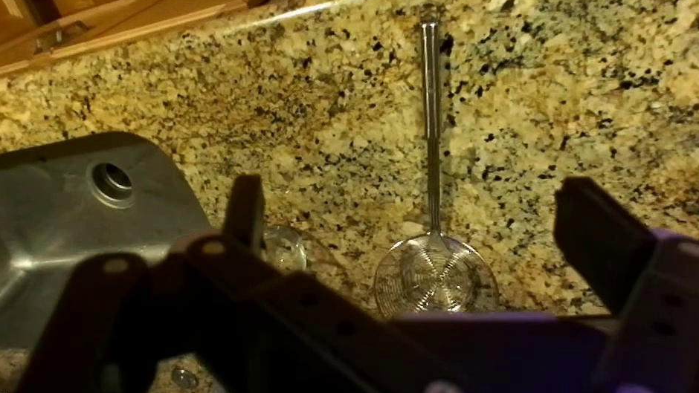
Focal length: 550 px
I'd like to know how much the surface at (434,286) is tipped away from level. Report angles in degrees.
Around 6 degrees.
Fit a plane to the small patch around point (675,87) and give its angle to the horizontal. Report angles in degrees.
Around 0 degrees.
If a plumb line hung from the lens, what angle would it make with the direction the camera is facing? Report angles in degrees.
Around 37 degrees.
